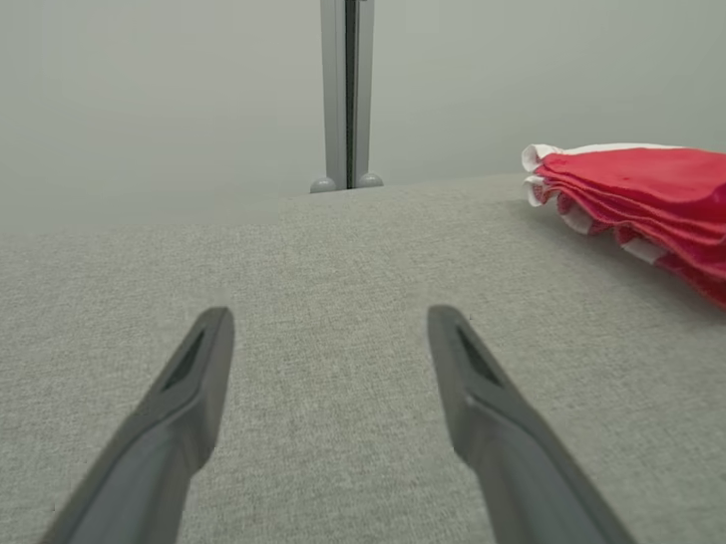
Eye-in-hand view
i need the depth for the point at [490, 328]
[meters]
0.231 m
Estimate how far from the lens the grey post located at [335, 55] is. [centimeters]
65.7 cm
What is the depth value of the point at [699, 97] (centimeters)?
81.4 cm
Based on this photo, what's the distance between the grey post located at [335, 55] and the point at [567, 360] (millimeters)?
566 mm
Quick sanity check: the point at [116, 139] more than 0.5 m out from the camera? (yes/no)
Yes
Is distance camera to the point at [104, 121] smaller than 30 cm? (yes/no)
No
